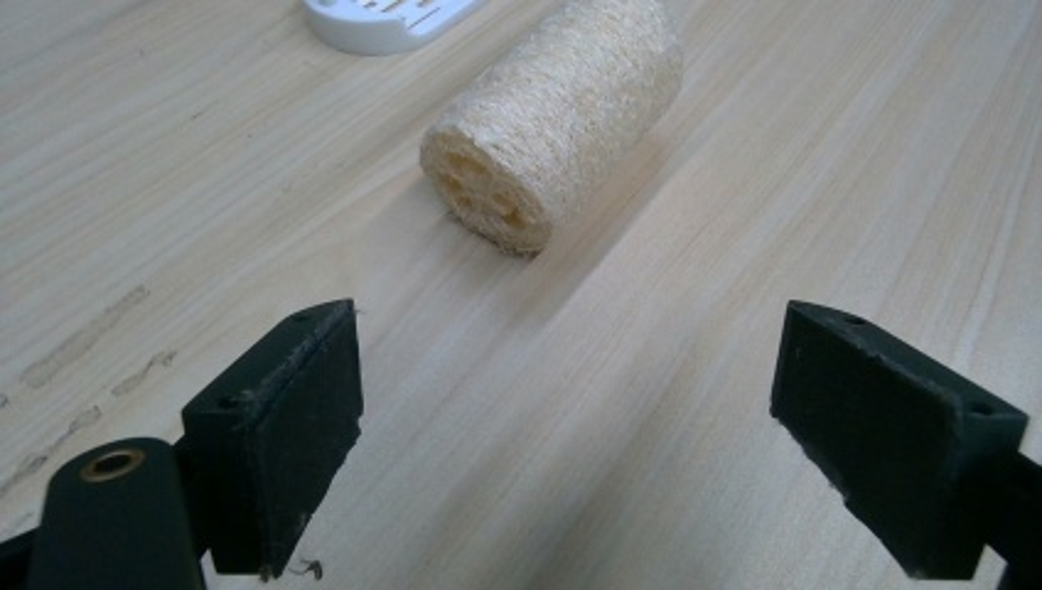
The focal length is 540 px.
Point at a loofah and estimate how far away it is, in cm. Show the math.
Location: (551, 121)
Edges: (498, 61), (621, 160)
Apparent span = √((621 - 498)² + (160 - 61)²) = 158 px
Real span ≈ 4.5 cm
Depth = focal length × real span / apparent span = 540 × 4.5 / 158 = 15.4 cm
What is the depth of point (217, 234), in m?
0.177
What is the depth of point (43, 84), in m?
0.216
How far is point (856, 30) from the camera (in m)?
0.228
